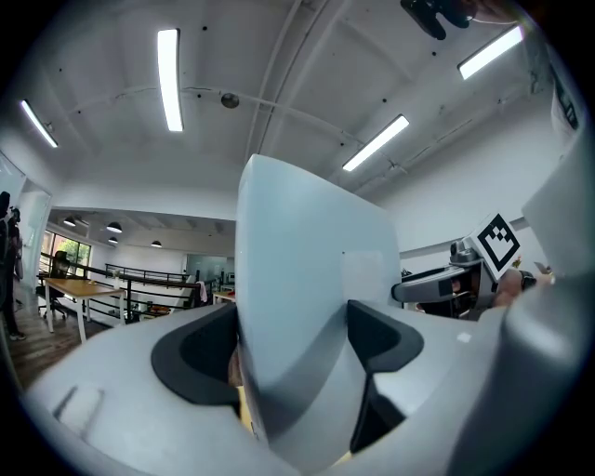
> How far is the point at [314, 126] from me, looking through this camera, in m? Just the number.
2.099
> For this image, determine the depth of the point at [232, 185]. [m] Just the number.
2.679
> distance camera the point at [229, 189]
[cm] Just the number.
263.0
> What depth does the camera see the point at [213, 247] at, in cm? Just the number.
557.6
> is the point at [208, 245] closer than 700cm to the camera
yes
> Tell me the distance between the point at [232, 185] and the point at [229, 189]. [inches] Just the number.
4.7
